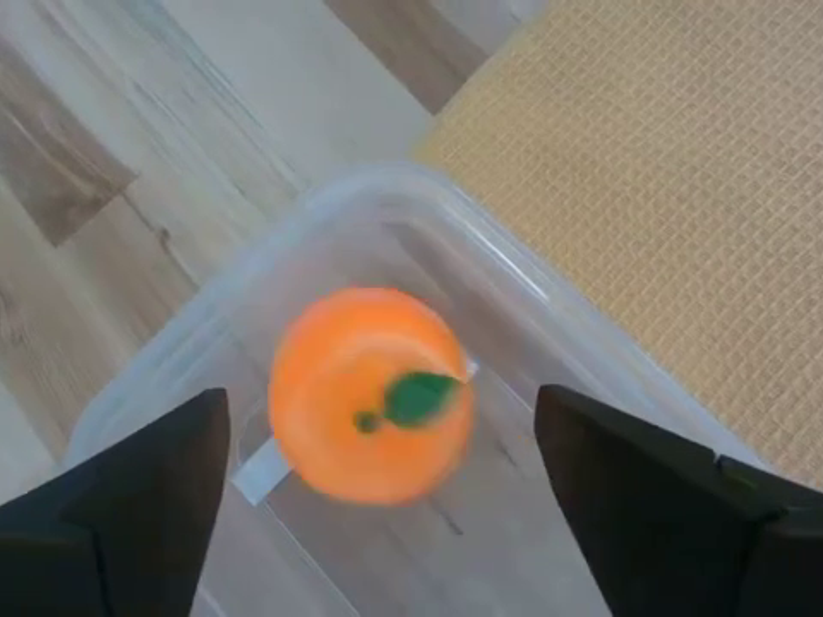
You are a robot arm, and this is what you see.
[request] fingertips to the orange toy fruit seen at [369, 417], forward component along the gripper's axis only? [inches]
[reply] 0.7 in
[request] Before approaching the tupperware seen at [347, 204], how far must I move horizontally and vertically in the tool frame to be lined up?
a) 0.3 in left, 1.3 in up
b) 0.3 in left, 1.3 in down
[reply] a)
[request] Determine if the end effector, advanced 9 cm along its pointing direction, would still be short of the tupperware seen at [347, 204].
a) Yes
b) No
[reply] b)
